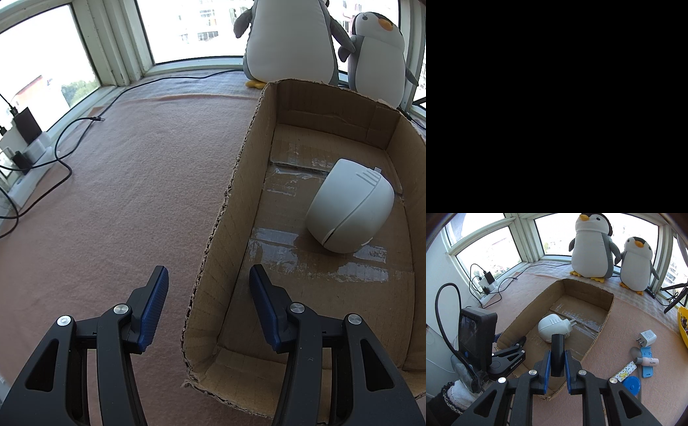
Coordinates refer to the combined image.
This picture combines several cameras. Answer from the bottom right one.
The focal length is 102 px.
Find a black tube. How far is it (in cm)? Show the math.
Pixel: (557, 354)
Endpoints: (557, 333), (557, 377)
Size in pixels = 377 − 333 = 44 px
True size ≈ 5.1 cm
Distance from the camera = focal length × true size / size in pixels = 102 × 5.1 / 44 = 11.8 cm
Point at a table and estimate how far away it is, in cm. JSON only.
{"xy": [630, 318], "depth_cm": 23.4}
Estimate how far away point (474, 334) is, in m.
0.096
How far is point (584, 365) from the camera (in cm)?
20.0
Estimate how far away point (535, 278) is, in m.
0.427
